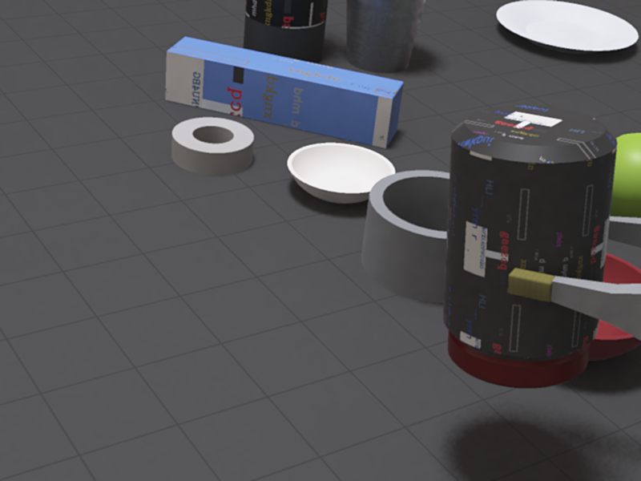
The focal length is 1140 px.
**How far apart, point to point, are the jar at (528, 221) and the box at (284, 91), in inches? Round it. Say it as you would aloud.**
eighteen inches

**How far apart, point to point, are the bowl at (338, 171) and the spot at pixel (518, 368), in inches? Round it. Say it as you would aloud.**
fourteen inches

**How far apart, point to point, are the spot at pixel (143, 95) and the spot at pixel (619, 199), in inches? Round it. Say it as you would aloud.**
sixteen inches

